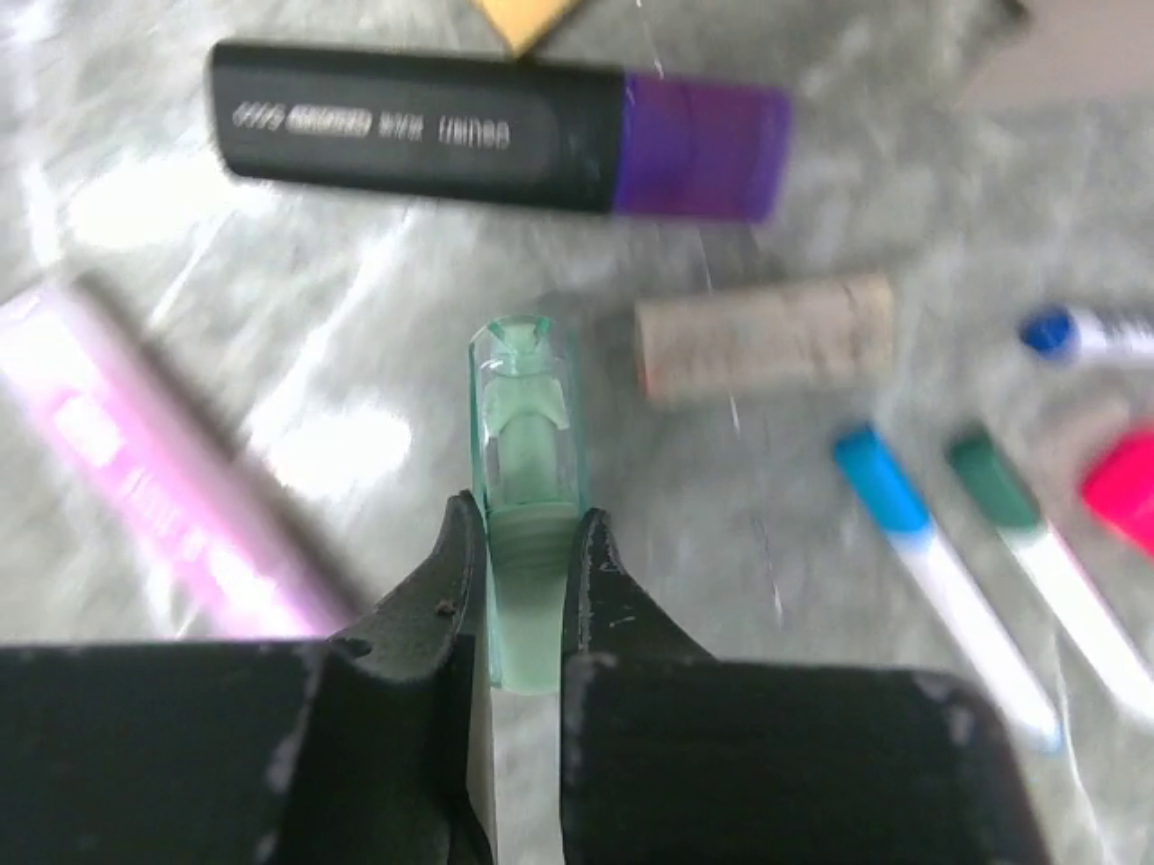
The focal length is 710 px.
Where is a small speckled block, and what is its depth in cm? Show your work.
Pixel: (806, 334)
Edges: (639, 356), (893, 326)
Span in pixels = √((893 − 639)² + (356 − 326)²) = 256 px
Physical span ≈ 5.6 cm
Depth = focal length × physical span ÷ span in pixels = 710 × 5.6 ÷ 256 = 15.5 cm
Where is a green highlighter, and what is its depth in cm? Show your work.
Pixel: (523, 370)
Edges: (481, 507), (584, 504)
Span in pixels = √((584 − 481)² + (507 − 504)²) = 103 px
Physical span ≈ 2.0 cm
Depth = focal length × physical span ÷ span in pixels = 710 × 2.0 ÷ 103 = 13.8 cm
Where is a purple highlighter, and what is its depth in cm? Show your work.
Pixel: (85, 388)
Edges: (120, 510), (206, 439)
Span in pixels = √((206 − 120)² + (510 − 439)²) = 112 px
Physical span ≈ 2.2 cm
Depth = focal length × physical span ÷ span in pixels = 710 × 2.2 ÷ 112 = 13.9 cm
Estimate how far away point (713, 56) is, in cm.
13.9
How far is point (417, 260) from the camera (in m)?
0.148
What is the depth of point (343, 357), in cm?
15.4
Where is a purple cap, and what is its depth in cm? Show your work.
Pixel: (704, 145)
Edges: (622, 143), (785, 159)
Span in pixels = √((785 − 622)² + (159 − 143)²) = 164 px
Physical span ≈ 3.1 cm
Depth = focal length × physical span ÷ span in pixels = 710 × 3.1 ÷ 164 = 13.4 cm
